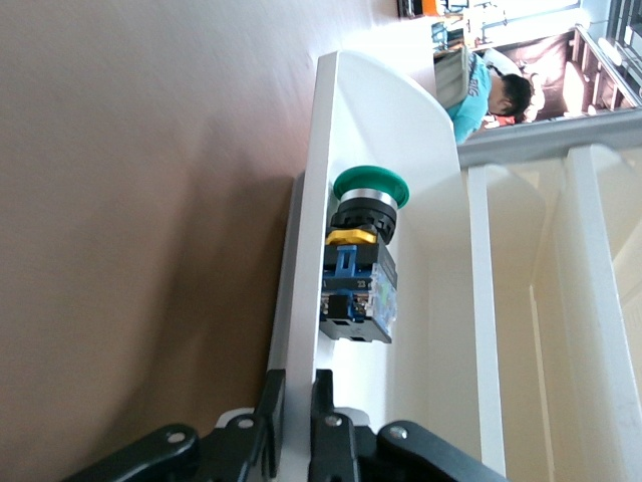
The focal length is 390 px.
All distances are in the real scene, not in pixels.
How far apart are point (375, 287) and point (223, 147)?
14.4 centimetres

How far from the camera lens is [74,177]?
162 mm

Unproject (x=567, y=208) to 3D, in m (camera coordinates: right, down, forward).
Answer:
(0.174, -0.026, 0.276)

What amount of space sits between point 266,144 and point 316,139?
127 mm

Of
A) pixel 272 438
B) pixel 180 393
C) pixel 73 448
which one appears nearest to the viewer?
pixel 272 438

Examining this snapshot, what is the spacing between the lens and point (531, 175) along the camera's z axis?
29.3cm

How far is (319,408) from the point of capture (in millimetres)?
130

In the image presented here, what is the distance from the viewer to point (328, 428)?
114mm

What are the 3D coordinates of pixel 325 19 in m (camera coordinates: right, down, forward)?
(0.002, -0.251, 0.430)

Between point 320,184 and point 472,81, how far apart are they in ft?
6.519

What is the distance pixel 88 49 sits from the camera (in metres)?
0.170

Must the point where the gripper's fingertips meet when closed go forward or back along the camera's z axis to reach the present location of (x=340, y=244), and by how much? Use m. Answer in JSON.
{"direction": "forward", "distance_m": 0.030}

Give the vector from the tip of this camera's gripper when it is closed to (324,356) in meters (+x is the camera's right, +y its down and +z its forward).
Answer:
(0.011, -0.006, 0.033)

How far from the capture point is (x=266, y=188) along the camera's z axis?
30.2cm

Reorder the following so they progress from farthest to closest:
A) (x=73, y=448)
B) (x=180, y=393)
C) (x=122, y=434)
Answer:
(x=180, y=393) → (x=122, y=434) → (x=73, y=448)

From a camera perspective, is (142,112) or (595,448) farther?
(595,448)

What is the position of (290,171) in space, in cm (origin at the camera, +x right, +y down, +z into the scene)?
(-2.9, -6.5, 34.0)

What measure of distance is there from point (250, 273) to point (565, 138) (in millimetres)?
240

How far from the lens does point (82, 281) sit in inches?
6.43

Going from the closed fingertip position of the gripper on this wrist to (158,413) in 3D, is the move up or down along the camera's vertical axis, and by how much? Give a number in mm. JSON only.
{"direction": "down", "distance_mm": 23}

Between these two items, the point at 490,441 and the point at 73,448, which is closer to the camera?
the point at 73,448

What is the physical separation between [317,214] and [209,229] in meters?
0.095

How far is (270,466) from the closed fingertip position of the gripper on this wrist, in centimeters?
4.0

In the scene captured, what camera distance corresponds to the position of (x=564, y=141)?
0.269 m

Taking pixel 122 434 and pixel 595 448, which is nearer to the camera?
pixel 122 434

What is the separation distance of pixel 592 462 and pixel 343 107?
25.7 centimetres

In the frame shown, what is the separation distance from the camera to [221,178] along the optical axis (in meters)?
0.251
